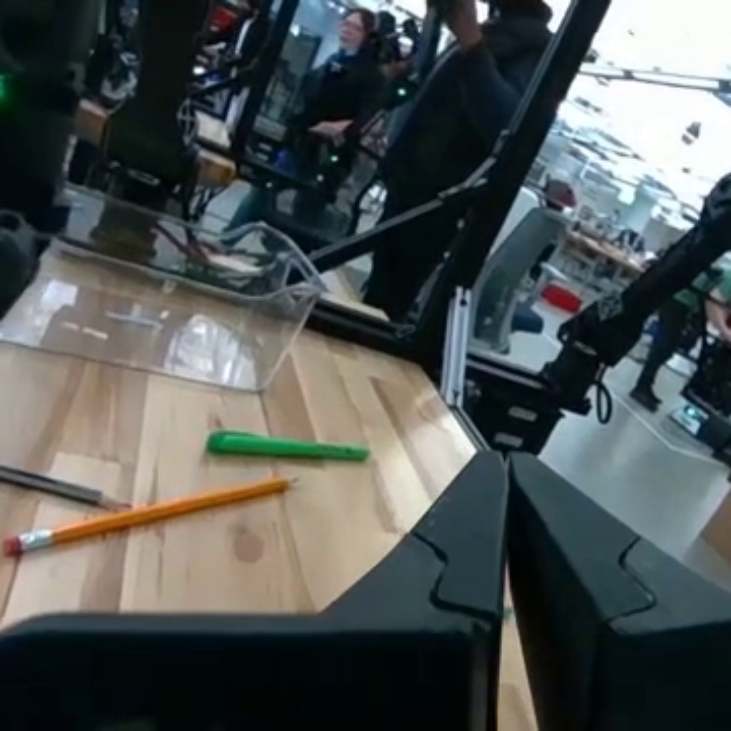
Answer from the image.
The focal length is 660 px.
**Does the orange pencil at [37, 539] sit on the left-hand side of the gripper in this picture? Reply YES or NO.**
YES

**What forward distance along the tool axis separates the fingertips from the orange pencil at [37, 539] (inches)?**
6.7

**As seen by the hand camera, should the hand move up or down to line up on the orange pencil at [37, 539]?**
down

